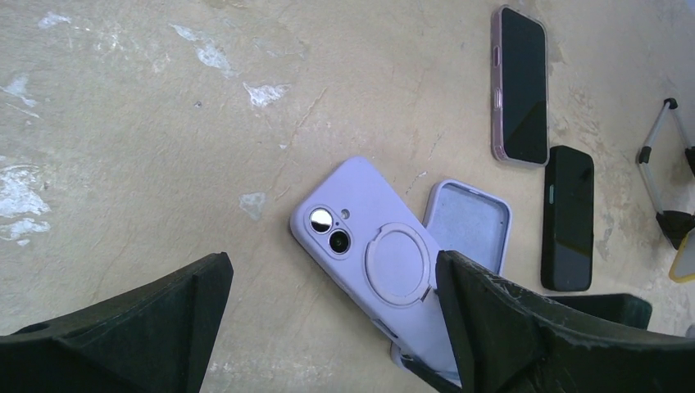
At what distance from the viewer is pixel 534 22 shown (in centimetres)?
35.1

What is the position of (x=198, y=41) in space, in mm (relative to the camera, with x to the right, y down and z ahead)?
(-90, -93, 204)

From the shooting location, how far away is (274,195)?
0.22m

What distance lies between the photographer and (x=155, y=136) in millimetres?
192

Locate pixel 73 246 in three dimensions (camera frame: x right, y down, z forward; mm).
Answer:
(-138, 23, 172)

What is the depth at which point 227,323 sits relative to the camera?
207 mm

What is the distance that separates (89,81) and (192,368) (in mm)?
156

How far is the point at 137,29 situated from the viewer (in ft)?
0.62

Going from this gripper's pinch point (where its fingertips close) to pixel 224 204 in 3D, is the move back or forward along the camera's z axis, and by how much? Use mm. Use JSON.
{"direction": "forward", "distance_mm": 60}

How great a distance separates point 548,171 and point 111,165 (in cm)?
37.5

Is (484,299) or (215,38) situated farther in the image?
(215,38)

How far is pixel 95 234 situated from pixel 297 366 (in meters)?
0.14

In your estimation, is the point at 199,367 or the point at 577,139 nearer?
the point at 199,367

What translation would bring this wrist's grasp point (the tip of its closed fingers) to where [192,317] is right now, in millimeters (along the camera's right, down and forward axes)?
(-43, 12, -37)

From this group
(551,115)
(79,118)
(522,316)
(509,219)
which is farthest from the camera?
(551,115)

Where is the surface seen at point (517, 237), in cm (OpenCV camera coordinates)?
(16.0, 3.7, 34.0)

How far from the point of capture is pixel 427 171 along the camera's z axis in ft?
0.94

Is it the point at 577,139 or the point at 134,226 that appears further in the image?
the point at 577,139

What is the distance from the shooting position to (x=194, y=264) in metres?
0.12

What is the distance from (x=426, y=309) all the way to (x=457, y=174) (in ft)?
0.40

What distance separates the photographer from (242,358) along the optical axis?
21.0cm

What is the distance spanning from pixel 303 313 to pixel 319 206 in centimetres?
7.2

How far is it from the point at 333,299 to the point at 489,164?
0.19 metres

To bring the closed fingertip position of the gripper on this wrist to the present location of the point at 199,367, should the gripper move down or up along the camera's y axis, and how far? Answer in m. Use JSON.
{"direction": "down", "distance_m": 0.031}

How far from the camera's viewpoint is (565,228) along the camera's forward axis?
0.36 metres

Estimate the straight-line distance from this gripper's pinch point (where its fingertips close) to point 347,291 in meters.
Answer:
0.09

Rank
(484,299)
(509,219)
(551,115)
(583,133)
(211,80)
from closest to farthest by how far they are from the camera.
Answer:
(484,299) < (211,80) < (509,219) < (551,115) < (583,133)
